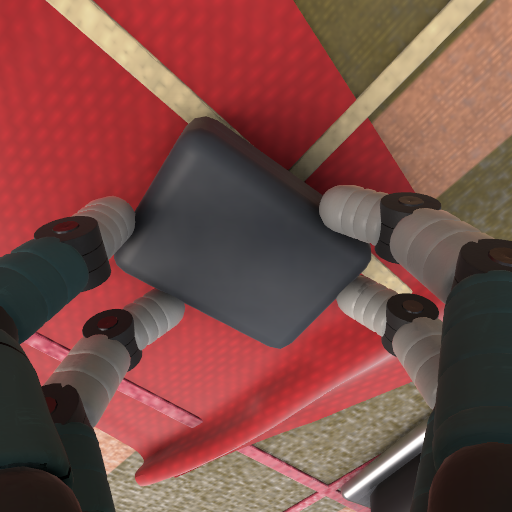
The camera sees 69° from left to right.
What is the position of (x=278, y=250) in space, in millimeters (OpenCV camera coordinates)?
(8, -2, 128)

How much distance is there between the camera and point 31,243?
0.093m

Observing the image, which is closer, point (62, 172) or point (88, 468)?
point (88, 468)

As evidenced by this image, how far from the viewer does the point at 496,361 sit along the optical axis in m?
0.053

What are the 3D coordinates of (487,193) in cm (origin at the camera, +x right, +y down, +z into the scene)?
(9.8, -2.6, 15.8)

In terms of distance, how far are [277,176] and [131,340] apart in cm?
7.2

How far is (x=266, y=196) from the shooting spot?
0.118m

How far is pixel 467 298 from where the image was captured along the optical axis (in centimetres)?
6.9

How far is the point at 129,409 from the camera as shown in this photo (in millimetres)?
218

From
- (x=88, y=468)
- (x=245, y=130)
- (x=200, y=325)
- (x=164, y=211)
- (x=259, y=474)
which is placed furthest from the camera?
(x=259, y=474)

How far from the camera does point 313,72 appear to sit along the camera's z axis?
13.2 centimetres

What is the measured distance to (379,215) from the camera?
0.352ft

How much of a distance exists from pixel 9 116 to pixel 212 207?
86mm

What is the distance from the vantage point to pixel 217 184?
0.115 meters

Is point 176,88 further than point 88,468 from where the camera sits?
Yes

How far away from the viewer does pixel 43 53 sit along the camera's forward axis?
0.127 meters

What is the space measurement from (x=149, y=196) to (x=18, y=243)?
0.268ft

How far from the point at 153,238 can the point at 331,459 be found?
0.680ft

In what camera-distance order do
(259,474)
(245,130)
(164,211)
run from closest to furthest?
(164,211)
(245,130)
(259,474)

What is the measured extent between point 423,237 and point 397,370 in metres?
0.140

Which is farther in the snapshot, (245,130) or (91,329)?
(245,130)

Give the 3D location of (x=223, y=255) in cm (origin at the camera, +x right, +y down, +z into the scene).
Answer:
(-1.1, 0.0, 12.8)

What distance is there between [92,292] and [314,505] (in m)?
0.230
